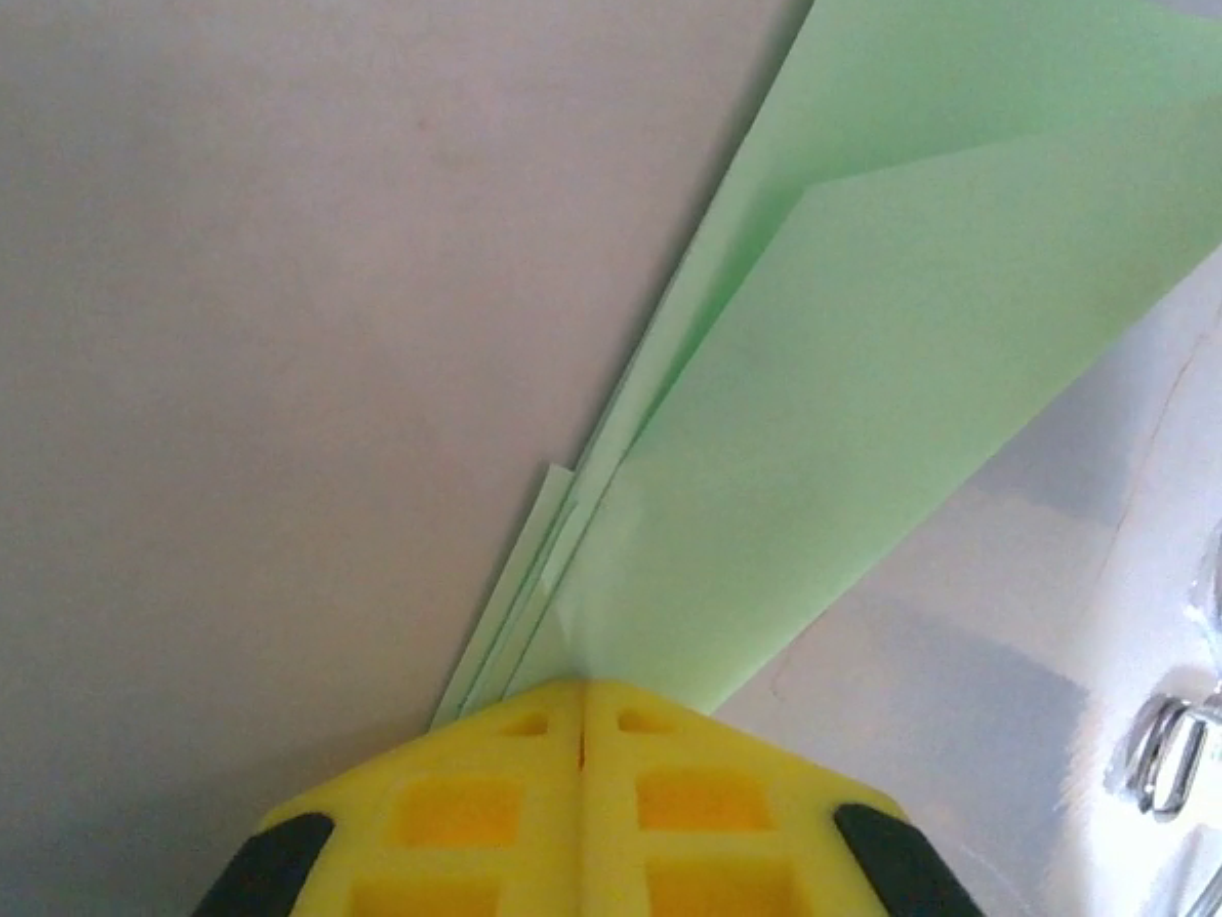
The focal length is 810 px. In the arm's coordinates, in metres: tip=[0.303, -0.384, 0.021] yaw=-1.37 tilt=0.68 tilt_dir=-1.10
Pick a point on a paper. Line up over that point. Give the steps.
Paper: at (944, 44)
Spot straight below the gripper: (567, 711)
Error right in the picture ~ 0.060 m
Error up in the picture ~ 0.078 m
Picture right, in the arm's axes = (cos(yaw), sin(yaw)) = (cos(-1.37), sin(-1.37)) = (0.199, -0.980)
Picture up, in the arm's axes = (-sin(yaw), cos(yaw)) = (0.980, 0.199)
Move = error right * picture right + error up * picture up = 0.060 * (0.199, -0.980) + 0.078 * (0.980, 0.199) = (0.088, -0.043) m
Target = tip + move = (0.303, -0.384) + (0.088, -0.043) = (0.391, -0.427) m
Length of the move = sqrt(0.088**2 + (-0.043)**2) = 0.098 m
Already lined up (within 0.02 m)? 0.098 >= 0.02, so no
